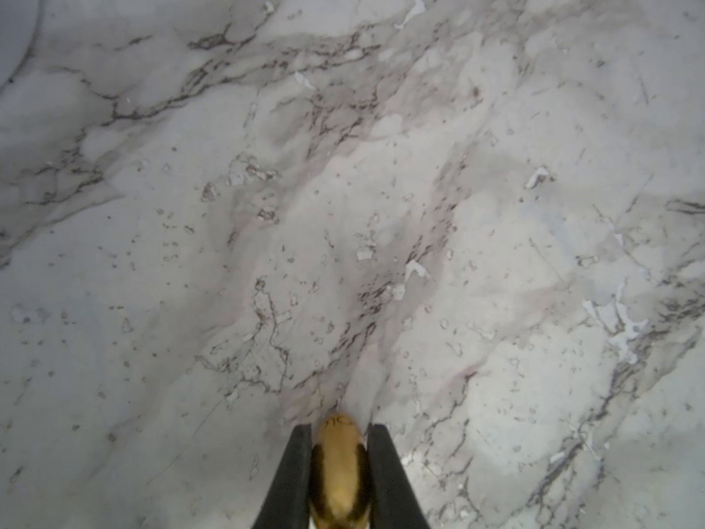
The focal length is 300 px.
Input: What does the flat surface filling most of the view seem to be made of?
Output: Marble or a marble-look material
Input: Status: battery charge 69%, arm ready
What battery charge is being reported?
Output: 69%
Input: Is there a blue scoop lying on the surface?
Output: No, there is no blue scoop in view.
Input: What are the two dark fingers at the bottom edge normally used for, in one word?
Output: Gripping
Input: Can you tell if the surface at (149, 234) is more than 7.7 centimeters away from the camera? Reply YES or NO.
Output: YES
Input: Give me the depth of the gold cap at (339, 463). Reply in plain English.
Output: Maybe 7.6 centimeters.
